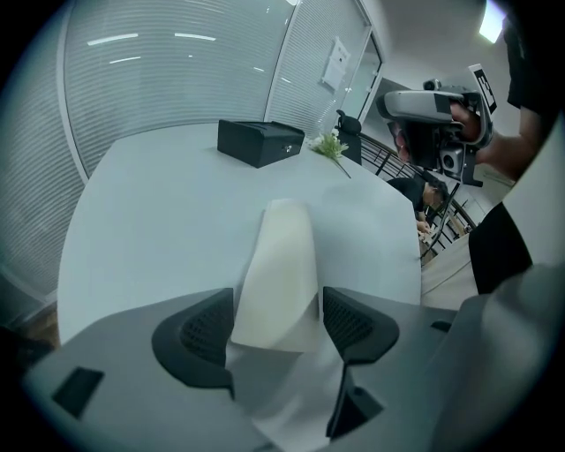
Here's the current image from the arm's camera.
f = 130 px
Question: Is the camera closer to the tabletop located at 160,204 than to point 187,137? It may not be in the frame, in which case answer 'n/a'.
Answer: Yes

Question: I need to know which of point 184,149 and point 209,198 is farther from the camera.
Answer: Probably point 184,149.

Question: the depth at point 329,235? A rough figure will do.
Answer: Looks like 201 mm.

